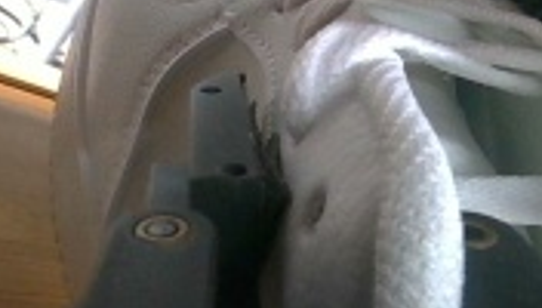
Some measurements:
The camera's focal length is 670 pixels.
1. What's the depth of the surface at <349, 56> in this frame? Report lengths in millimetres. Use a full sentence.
The estimated depth of the surface at <349, 56> from the camera is 100 mm.
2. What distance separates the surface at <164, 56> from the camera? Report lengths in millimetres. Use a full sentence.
The distance between the lens and the surface at <164, 56> is 141 mm.
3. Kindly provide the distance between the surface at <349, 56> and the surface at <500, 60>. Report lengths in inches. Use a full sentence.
The vector from the surface at <349, 56> to the surface at <500, 60> has a length of 1.2 in.
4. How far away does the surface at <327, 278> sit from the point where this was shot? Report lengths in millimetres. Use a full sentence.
The distance from the camera to the surface at <327, 278> is 79 mm.
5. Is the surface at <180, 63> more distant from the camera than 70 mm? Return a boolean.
true
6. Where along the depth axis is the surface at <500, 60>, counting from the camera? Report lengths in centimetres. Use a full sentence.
Relative to the camera, the surface at <500, 60> sits at a depth of 11.5 cm.
